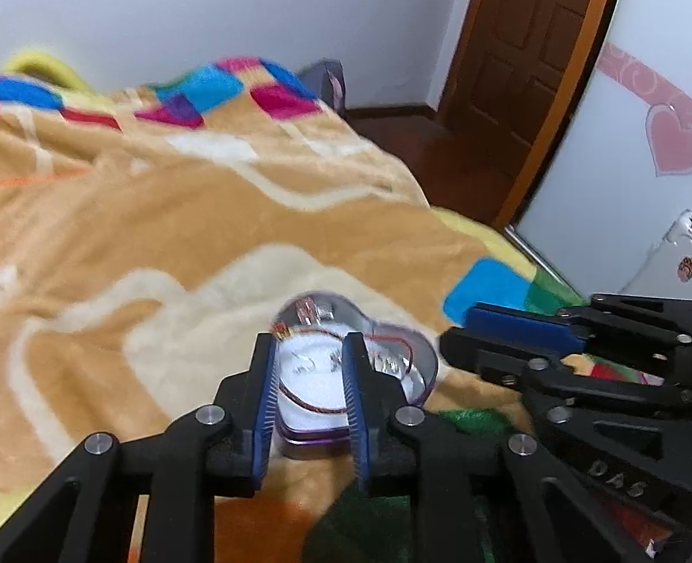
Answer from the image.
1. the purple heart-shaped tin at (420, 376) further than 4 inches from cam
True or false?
True.
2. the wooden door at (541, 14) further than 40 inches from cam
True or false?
True.
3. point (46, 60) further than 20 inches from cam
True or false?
True.
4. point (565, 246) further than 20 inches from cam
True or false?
True.
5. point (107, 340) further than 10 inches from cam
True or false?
False.
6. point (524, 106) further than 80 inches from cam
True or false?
False.
